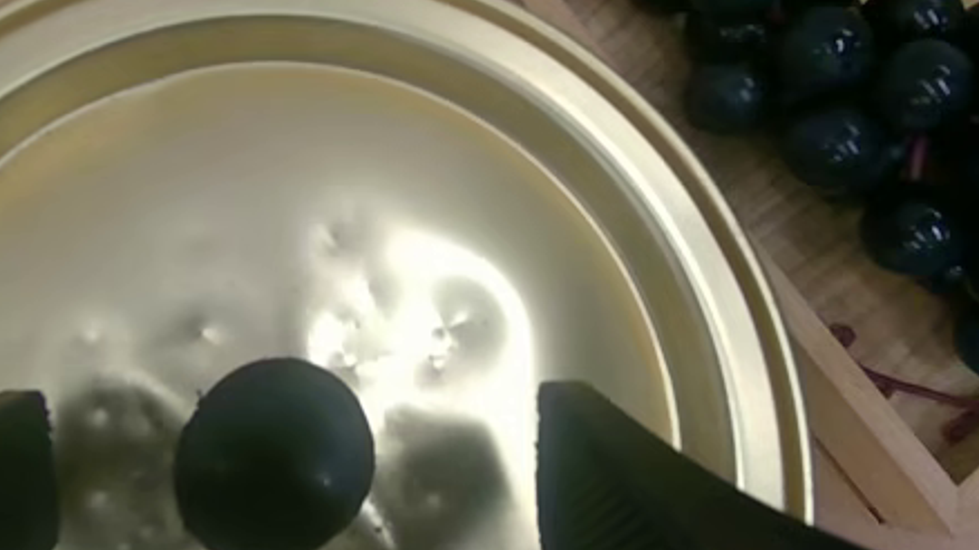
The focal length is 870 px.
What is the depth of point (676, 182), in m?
0.150
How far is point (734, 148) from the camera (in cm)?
22.1
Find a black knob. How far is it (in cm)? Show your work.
Location: (271, 459)
Opposite edges: (204, 394), (340, 530)
Size in pixels = sqrt((340 - 204)^2 + (530 - 394)^2) = 192 px
Actual size: about 2.4 cm
Distance = focal length * actual size / size in pixels = 870 * 2.4 / 192 = 10.9 cm
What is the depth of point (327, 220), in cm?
14.3
